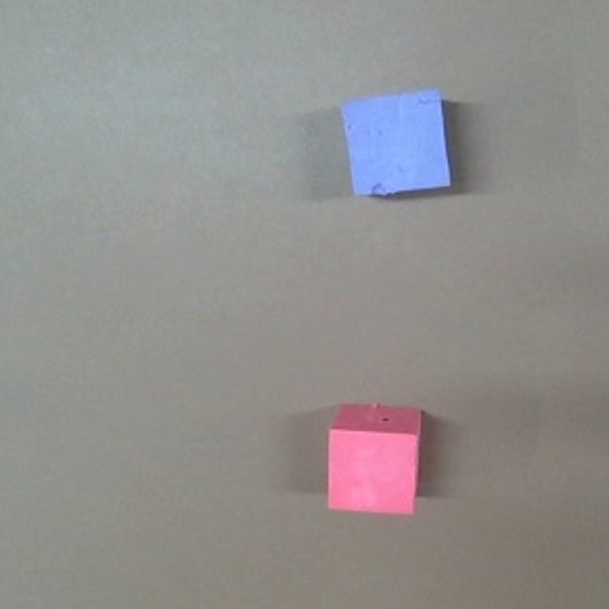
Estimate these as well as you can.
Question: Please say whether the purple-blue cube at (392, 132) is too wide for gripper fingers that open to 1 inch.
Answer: yes

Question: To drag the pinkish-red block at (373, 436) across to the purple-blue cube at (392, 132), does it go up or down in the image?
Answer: up

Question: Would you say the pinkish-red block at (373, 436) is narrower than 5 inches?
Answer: yes

